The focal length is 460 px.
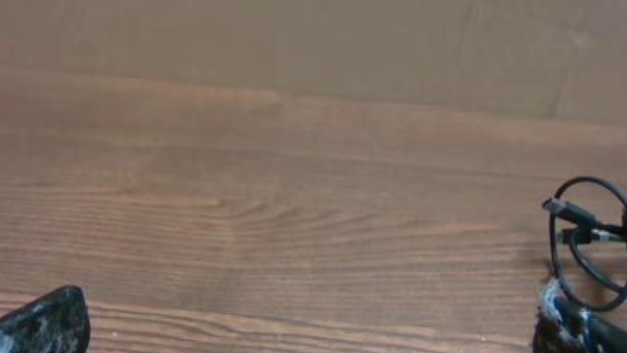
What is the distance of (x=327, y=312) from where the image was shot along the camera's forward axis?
31.2 cm

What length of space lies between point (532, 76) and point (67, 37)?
0.613m

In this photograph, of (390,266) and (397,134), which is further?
(397,134)

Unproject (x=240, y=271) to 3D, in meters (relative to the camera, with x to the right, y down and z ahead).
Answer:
(-0.052, 0.068, 0.337)

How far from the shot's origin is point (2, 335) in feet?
0.237

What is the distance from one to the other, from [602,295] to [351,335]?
0.197 metres

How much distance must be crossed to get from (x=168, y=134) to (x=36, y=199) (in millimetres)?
148

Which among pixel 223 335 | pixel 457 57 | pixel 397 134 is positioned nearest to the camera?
pixel 223 335

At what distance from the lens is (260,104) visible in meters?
0.579

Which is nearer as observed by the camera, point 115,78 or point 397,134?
point 397,134

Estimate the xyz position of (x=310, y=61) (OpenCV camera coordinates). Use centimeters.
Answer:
(-0.4, -15.0, 59.9)

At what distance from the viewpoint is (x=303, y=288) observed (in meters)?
0.329

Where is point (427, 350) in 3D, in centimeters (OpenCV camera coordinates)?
(7.1, 10.9, 29.3)

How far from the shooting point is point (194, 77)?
62.0cm

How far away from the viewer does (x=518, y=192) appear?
1.484 feet

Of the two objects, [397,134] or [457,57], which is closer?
[397,134]

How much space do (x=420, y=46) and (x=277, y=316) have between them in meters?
0.410

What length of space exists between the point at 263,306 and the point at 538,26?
48.4cm

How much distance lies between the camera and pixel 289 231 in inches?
14.88

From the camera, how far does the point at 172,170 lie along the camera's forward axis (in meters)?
0.439

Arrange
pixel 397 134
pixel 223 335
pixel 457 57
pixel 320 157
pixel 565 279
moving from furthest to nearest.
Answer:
pixel 457 57, pixel 397 134, pixel 320 157, pixel 565 279, pixel 223 335

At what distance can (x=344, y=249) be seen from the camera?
0.365 metres

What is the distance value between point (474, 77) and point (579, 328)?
0.566 metres
